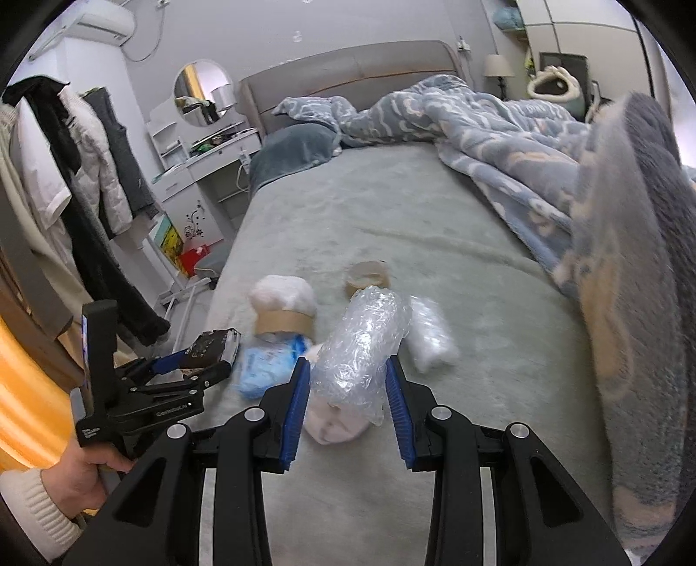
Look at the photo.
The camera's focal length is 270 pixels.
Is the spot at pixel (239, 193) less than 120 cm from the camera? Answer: No
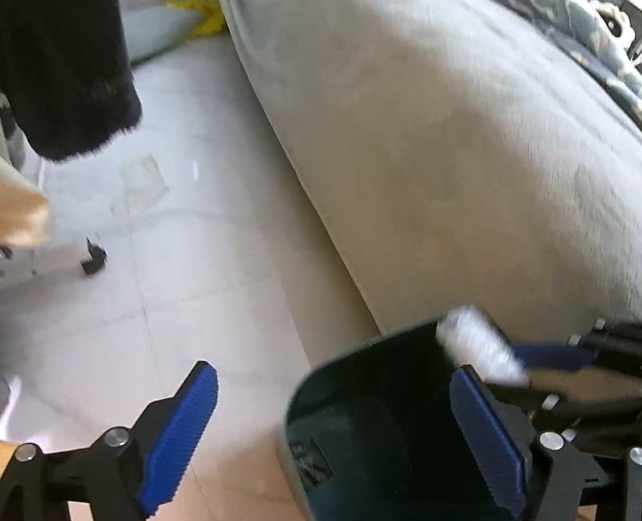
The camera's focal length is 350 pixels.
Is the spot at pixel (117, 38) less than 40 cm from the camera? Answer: Yes
